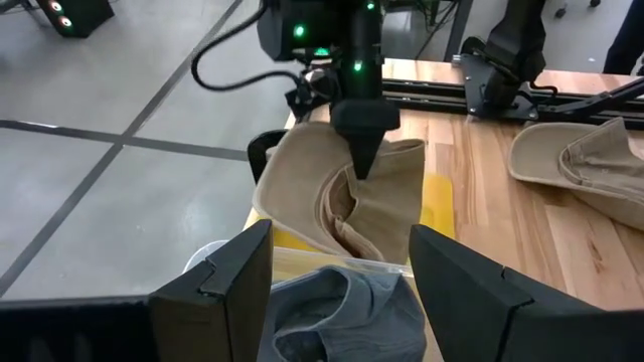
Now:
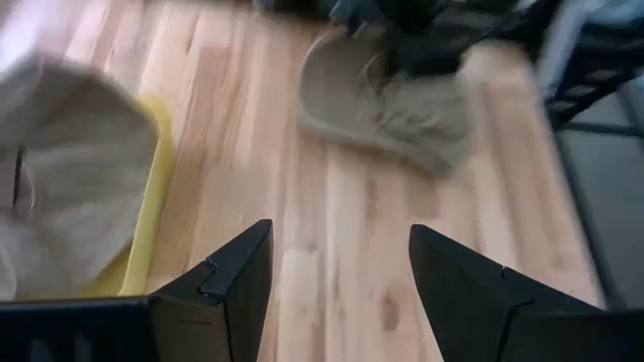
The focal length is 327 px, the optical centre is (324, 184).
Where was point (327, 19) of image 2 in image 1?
[521, 123]
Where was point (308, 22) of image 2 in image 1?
[506, 126]
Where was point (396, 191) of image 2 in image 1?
[618, 251]
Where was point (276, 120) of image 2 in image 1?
[501, 194]
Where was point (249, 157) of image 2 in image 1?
[488, 219]
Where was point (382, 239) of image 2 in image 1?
[617, 288]
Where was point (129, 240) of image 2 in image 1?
hidden
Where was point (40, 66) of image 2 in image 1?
[398, 157]
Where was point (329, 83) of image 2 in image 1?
[538, 168]
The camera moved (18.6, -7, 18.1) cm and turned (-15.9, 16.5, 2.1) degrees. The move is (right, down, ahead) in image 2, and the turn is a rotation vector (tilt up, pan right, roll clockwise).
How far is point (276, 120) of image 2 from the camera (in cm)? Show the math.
Same point in image 1: (501, 194)
Lens distortion: small
With the camera's turn undone = (501, 194) rotated by (15.9, -16.5, -2.1) degrees = (395, 100)
Disparity in x = 395 - 276 = 119 px
Pixels from centre = 395 - 324 = 71 px
Depth = (focal length * move right - pixels from centre * move ahead) / disparity = (327 * 18.6 - 71 * 18.1) / 119 = (6082.2 - 1285.1) / 119 = 4797.1 / 119 = 40.3 cm
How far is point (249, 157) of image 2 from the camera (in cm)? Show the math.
Same point in image 1: (488, 219)
Lens distortion: small
With the camera's turn undone = (488, 219) rotated by (15.9, -16.5, -2.1) degrees = (383, 124)
Disparity in x = 383 - 249 = 134 px
Pixels from centre = 383 - 324 = 59 px
Depth = (focal length * move right - pixels from centre * move ahead) / disparity = (327 * 18.6 - 59 * 18.1) / 134 = (6082.2 - 1067.9) / 134 = 5014.3 / 134 = 37.4 cm
